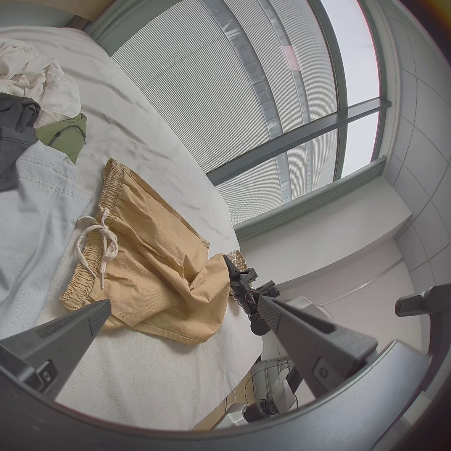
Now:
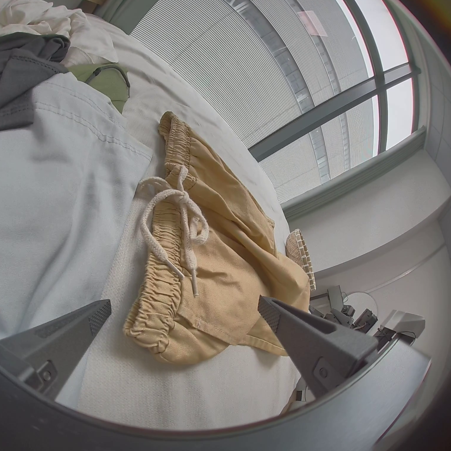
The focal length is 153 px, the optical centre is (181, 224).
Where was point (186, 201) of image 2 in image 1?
[105, 232]
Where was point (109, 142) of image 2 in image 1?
[62, 192]
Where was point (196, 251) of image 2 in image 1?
[110, 263]
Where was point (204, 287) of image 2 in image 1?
[109, 285]
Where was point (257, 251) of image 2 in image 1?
[158, 267]
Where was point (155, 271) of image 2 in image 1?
[79, 272]
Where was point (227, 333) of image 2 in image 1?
[122, 314]
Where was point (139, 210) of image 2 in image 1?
[77, 236]
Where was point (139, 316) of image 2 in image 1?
[66, 291]
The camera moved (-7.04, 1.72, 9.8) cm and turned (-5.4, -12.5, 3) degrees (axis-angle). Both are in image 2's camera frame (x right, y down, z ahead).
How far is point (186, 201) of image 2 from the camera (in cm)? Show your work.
Match in image 1: (105, 232)
Lens distortion: too large to triangulate
Depth ≈ 14.5 cm
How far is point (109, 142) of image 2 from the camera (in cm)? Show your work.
Match in image 1: (62, 192)
Lens distortion: too large to triangulate
Depth ≈ 12.2 cm
